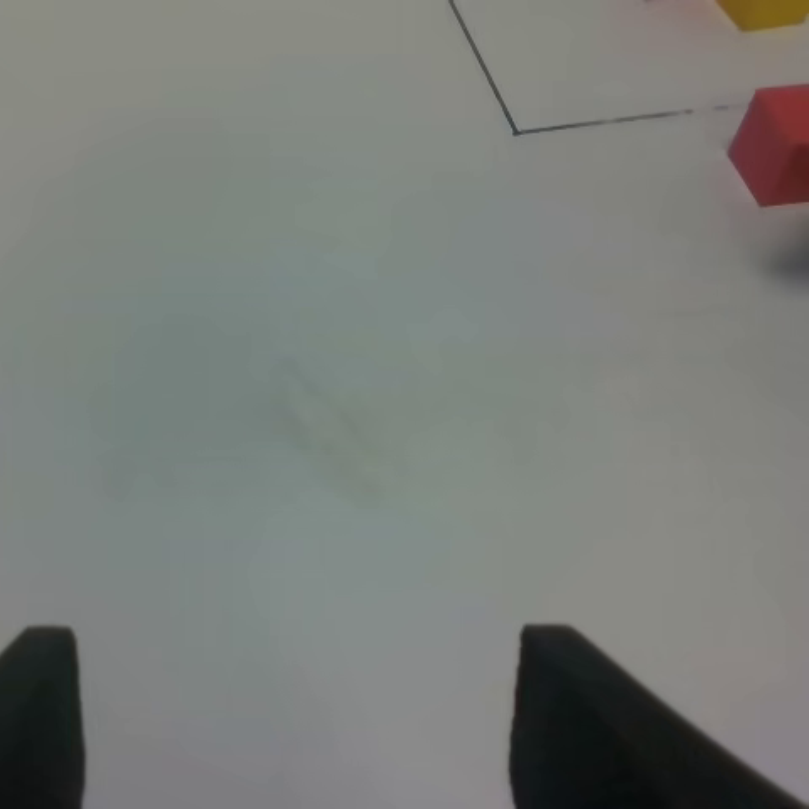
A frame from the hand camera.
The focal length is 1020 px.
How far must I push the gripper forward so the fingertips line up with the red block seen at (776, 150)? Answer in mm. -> 381 mm.
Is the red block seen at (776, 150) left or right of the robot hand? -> Right.
